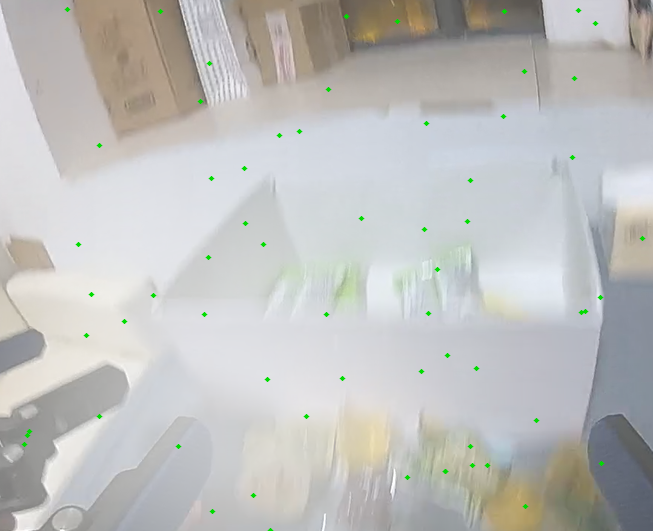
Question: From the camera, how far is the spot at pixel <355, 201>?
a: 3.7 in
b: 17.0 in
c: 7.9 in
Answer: b: 17.0 in

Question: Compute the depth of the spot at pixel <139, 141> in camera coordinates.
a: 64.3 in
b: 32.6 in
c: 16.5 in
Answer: b: 32.6 in

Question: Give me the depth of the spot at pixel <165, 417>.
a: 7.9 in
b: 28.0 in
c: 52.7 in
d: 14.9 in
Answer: d: 14.9 in

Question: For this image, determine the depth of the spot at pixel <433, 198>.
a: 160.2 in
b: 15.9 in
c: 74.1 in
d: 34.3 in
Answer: b: 15.9 in

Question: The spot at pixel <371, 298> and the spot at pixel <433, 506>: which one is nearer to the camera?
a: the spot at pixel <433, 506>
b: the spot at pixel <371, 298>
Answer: a: the spot at pixel <433, 506>

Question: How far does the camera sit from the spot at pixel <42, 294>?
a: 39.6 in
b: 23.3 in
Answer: a: 39.6 in

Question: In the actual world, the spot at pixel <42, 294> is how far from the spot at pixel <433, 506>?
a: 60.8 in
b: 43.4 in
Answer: b: 43.4 in

